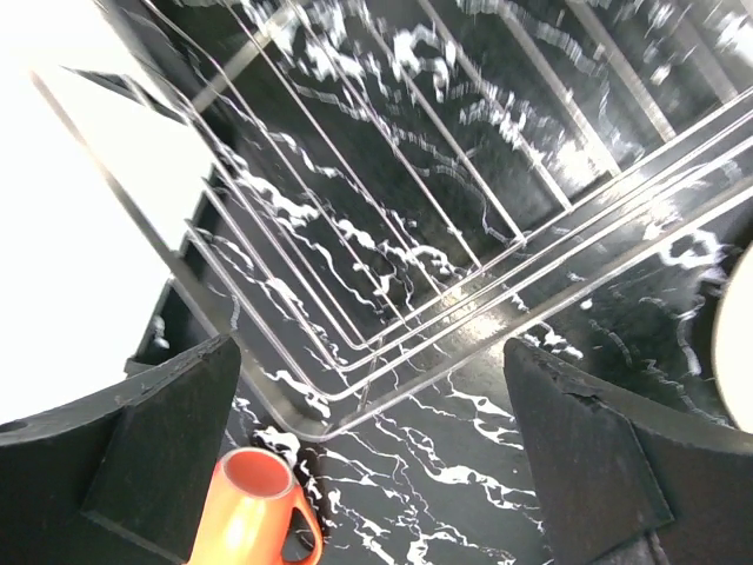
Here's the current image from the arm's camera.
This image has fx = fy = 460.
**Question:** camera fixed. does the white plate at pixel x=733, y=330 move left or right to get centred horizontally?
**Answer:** left

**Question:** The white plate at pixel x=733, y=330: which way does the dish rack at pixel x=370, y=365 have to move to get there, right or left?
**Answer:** right

